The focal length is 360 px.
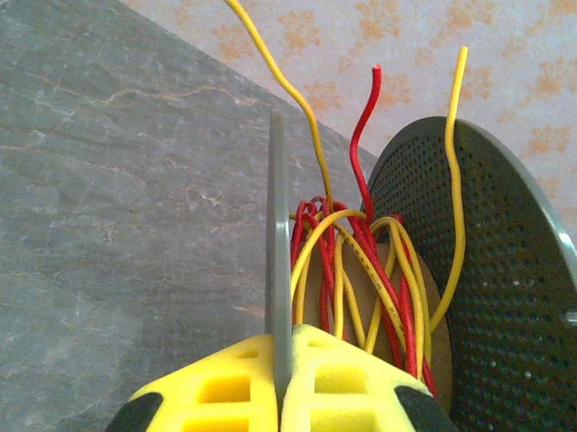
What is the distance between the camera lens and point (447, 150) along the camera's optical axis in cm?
12.3

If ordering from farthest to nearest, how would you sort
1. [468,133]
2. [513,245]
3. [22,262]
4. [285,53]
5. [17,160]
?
[285,53], [17,160], [22,262], [468,133], [513,245]

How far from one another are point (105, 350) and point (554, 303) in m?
0.294

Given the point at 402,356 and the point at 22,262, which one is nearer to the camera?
the point at 402,356

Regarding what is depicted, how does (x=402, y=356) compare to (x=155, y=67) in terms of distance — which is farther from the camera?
(x=155, y=67)

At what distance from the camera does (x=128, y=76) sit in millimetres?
412

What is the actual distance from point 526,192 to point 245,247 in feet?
1.002

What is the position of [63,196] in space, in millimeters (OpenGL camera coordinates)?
(-198, 18, -316)

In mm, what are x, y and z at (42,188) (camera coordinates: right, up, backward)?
(-214, 25, -312)

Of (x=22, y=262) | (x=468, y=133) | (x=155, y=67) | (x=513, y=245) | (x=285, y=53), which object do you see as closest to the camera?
(x=513, y=245)

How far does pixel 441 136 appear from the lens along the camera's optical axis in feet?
0.426

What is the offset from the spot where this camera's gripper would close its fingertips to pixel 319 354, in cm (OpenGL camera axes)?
(0.6, 0.5, 1.8)

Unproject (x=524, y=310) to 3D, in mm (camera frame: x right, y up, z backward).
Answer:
(61, -24, -90)

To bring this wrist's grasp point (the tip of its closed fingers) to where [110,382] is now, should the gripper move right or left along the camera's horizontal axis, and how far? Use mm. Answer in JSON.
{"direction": "left", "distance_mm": 134}

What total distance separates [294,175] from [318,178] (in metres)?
0.037

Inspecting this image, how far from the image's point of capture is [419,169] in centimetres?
14.3

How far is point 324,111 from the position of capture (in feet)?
1.706

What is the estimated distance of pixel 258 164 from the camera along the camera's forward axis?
1.437ft

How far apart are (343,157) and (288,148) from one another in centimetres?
9.1

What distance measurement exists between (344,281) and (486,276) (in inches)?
1.71

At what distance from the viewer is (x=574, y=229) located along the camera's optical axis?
583 millimetres

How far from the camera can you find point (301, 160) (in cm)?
47.5

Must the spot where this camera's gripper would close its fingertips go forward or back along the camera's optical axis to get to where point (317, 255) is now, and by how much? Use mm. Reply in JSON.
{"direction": "forward", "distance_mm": 35}

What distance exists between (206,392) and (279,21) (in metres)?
0.459

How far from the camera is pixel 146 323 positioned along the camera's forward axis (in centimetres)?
29.8

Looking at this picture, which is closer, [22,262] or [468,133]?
[468,133]

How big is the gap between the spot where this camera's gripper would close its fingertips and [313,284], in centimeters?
3.5
